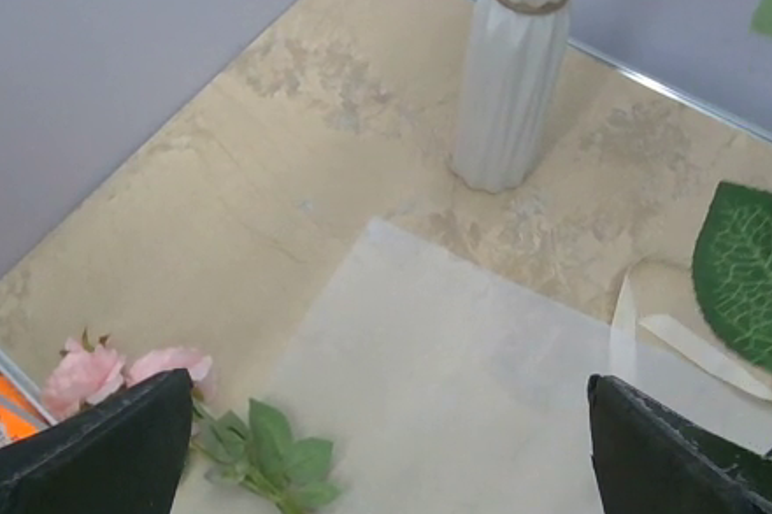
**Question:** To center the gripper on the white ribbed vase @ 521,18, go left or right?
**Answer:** My answer: right.

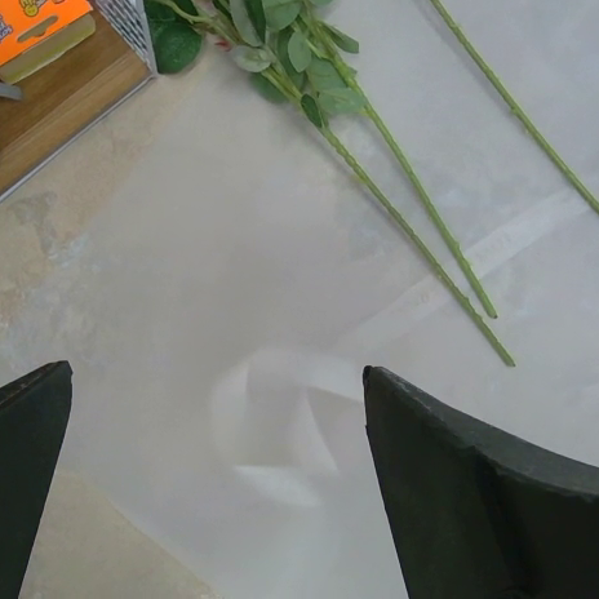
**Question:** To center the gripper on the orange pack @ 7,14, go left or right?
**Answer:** My answer: left.

